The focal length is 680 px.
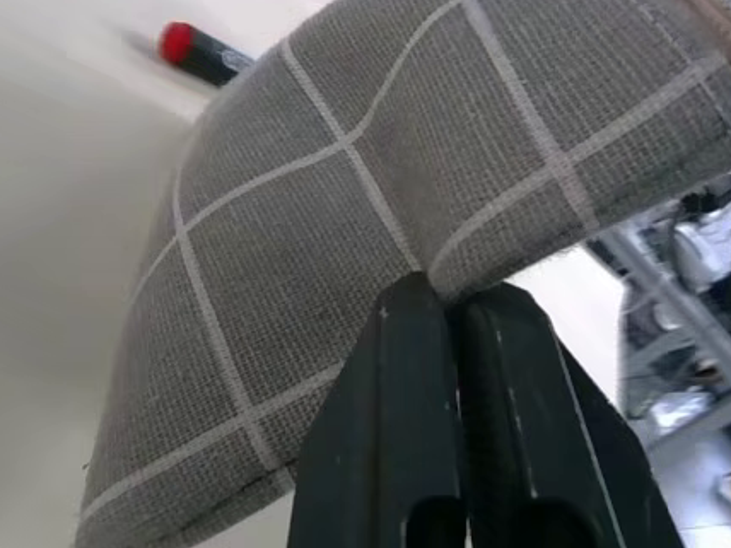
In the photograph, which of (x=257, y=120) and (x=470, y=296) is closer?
(x=470, y=296)

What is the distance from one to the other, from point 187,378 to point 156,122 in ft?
0.625

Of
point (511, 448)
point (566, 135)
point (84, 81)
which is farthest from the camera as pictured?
point (84, 81)

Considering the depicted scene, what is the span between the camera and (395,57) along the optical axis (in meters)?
0.124

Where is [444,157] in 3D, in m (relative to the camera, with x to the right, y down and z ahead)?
(0.012, -0.017, 0.099)

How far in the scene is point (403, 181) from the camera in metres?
0.109

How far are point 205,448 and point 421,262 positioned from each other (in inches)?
1.69

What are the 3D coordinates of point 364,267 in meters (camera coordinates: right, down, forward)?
(0.000, -0.001, 0.110)

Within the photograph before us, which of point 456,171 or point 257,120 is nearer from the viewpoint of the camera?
point 456,171

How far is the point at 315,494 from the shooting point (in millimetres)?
63

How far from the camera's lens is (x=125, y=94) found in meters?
0.270

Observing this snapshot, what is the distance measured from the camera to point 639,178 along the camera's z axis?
81 mm

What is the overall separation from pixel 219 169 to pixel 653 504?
100mm

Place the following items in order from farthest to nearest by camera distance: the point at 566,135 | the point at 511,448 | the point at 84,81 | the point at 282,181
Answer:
the point at 84,81 > the point at 282,181 > the point at 566,135 > the point at 511,448

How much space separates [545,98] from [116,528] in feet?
0.295

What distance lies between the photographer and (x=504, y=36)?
0.342 ft

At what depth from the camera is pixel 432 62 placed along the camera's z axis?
0.114 metres

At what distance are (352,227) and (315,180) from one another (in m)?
0.014

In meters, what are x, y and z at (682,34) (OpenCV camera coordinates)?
(0.041, -0.031, 0.084)

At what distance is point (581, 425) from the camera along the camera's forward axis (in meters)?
0.065

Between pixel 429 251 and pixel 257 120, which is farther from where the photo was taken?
pixel 257 120

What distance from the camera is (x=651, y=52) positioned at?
0.280ft
